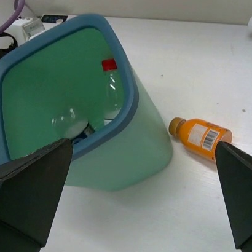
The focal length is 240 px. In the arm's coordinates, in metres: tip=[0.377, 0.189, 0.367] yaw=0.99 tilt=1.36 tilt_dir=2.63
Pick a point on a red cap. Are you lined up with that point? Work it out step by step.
Red cap: at (109, 64)
Spot straight below the gripper: (206, 208)
Offset right in the picture ≈ -0.123 m
Offset up in the picture ≈ 0.213 m
Picture right, in the arm's axes = (cos(yaw), sin(yaw)) = (cos(0.99), sin(0.99)) = (0.549, 0.836)
Picture up, in the arm's axes = (-sin(yaw), cos(yaw)) = (-0.836, 0.549)
Move = offset right × picture right + offset up × picture up = -0.123 × (0.549, 0.836) + 0.213 × (-0.836, 0.549) = (-0.246, 0.014) m
New position = tip + move = (0.377, 0.189) + (-0.246, 0.014) = (0.131, 0.203) m
Distance to move = √((-0.246)² + 0.014²) = 0.246 m
Lined up (within 0.02 m)? 0.246 ≥ 0.02, so no
